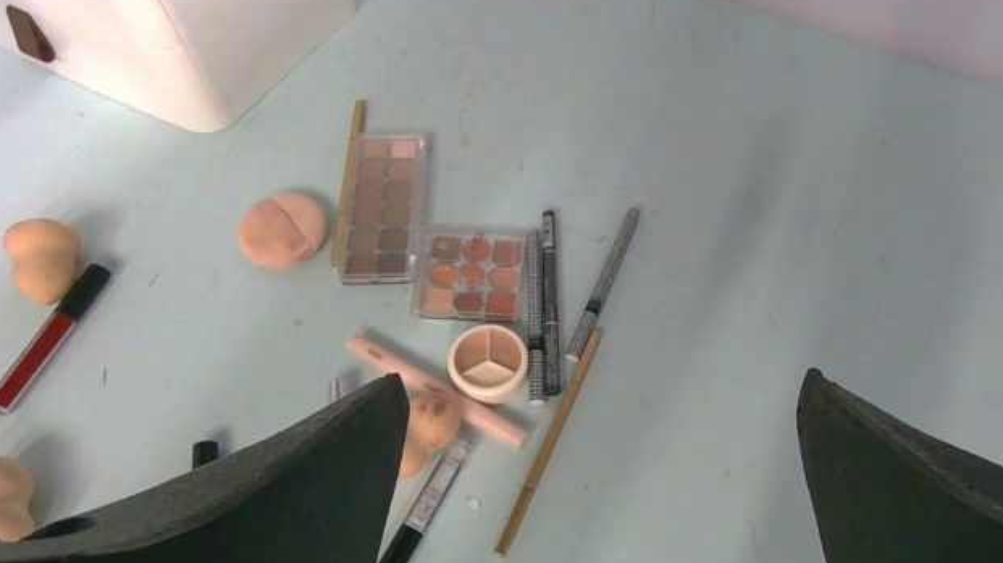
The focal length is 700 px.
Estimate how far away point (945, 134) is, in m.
0.583
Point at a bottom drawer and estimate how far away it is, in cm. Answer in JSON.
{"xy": [151, 79], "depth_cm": 48.7}
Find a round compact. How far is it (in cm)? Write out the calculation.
Location: (488, 365)
Edge pixels: (449, 364), (527, 364)
Size in the image = 527 - 449 = 78 px
Actual size ~ 4.8 cm
Depth = focal length * actual size / size in the image = 700 * 4.8 / 78 = 43.1 cm
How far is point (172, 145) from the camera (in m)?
0.516
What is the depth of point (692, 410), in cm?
44.3
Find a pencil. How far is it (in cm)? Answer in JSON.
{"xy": [593, 341], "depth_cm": 45.6}
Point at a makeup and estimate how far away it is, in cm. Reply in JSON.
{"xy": [50, 336], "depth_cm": 42.7}
